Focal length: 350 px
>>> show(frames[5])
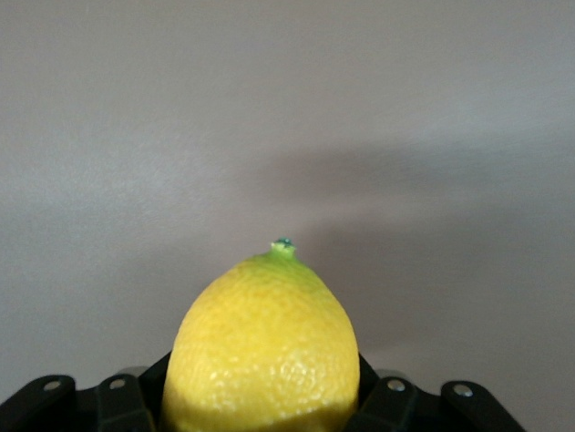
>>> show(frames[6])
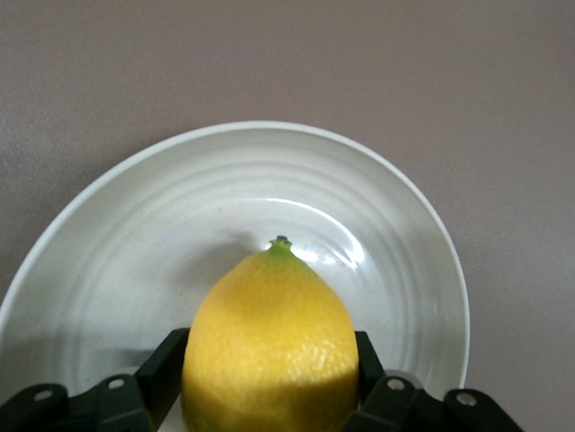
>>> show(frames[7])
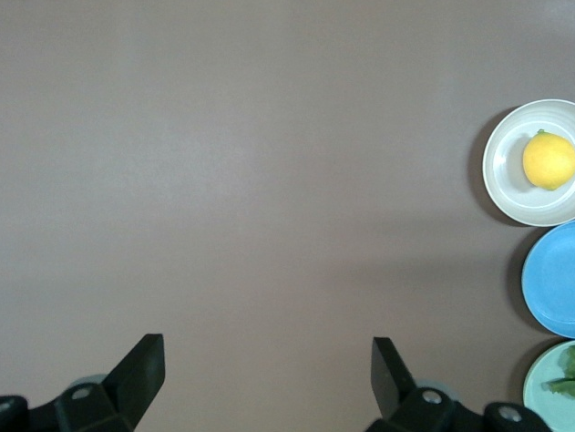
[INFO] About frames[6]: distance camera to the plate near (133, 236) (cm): 13
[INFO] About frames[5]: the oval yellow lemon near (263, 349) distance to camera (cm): 10
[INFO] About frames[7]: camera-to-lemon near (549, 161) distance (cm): 51
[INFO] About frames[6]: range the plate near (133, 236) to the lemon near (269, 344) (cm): 7
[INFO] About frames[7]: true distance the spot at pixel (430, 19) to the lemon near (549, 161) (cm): 29
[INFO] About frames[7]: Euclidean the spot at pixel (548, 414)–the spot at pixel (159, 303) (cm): 69
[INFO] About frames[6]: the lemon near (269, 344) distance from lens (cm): 11
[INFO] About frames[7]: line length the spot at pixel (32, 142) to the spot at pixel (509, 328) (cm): 87
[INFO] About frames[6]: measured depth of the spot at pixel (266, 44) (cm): 16
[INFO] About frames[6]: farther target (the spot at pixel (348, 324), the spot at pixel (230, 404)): spot at pixel (348, 324)
